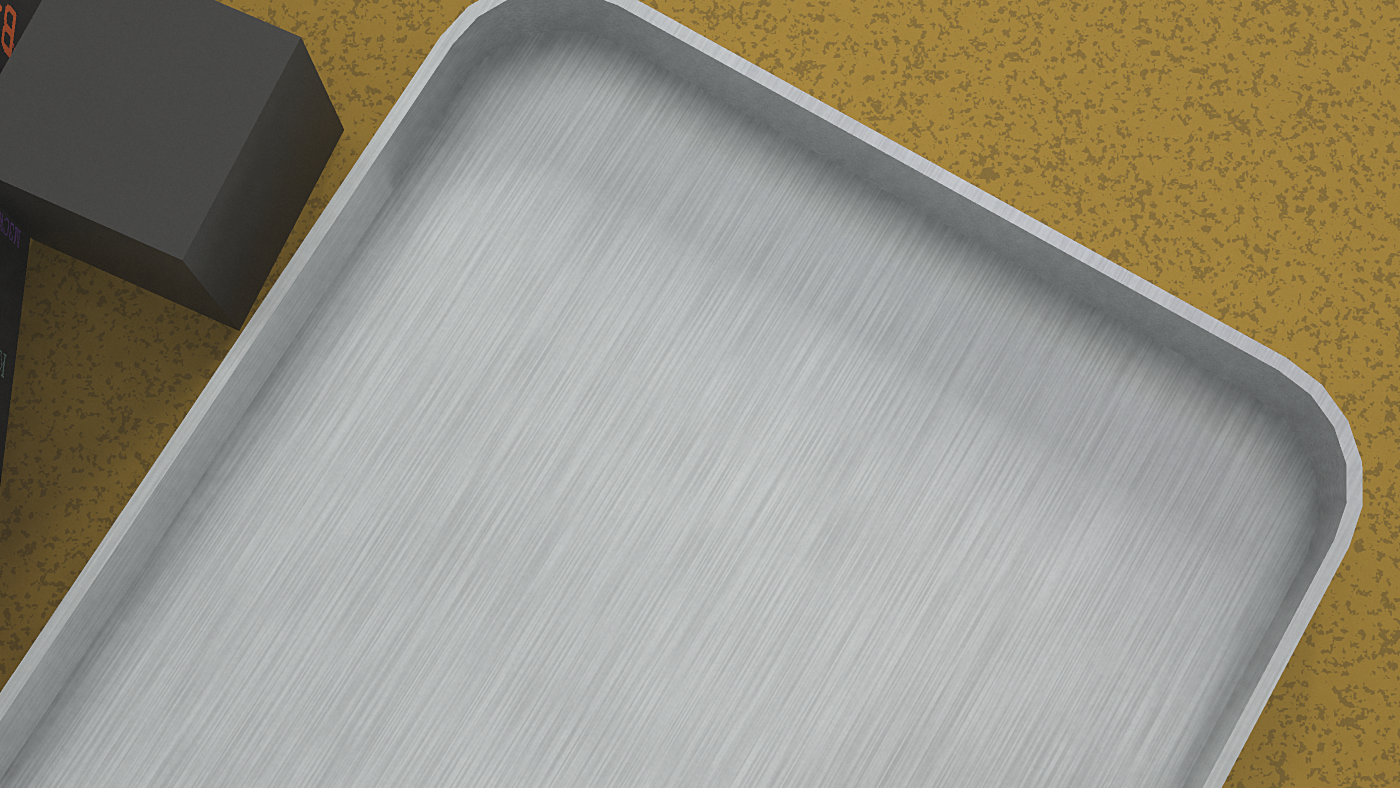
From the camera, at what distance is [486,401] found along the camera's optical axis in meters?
0.405

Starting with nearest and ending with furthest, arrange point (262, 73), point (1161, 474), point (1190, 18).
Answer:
point (262, 73), point (1161, 474), point (1190, 18)

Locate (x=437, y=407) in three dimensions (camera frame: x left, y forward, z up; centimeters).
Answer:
(5.0, 40.5, -0.3)

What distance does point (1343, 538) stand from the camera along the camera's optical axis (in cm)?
37.9

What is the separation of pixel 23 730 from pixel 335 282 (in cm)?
10.1

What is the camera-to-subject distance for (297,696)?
0.392m

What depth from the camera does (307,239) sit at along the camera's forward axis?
0.393m

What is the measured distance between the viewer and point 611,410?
405 mm

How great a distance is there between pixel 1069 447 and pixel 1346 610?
0.196 ft

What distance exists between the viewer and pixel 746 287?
41.0cm

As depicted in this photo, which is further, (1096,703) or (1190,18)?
(1190,18)

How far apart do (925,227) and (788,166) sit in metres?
0.029

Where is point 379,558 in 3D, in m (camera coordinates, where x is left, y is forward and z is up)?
(0.060, 0.398, -0.031)

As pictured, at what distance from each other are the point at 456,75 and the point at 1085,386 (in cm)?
13.6

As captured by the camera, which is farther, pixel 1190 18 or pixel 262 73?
pixel 1190 18

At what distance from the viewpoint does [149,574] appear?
39.8 cm

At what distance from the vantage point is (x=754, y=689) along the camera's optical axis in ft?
1.285

